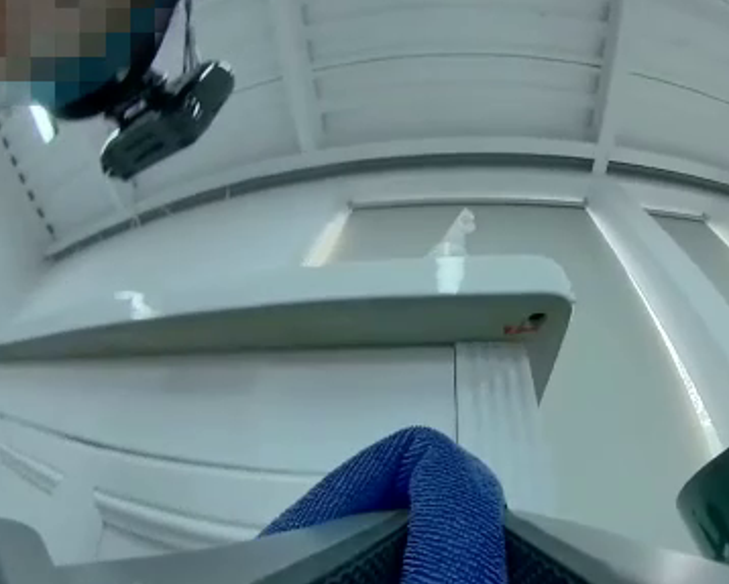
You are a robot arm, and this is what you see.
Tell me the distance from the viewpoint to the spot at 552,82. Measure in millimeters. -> 1662 mm
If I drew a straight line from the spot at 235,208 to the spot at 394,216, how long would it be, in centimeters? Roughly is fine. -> 115 cm
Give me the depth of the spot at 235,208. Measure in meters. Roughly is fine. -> 2.26 m
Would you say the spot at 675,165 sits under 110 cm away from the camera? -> No
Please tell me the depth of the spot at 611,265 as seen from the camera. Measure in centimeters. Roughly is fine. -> 122 cm
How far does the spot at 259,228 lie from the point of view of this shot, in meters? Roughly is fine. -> 1.85 m
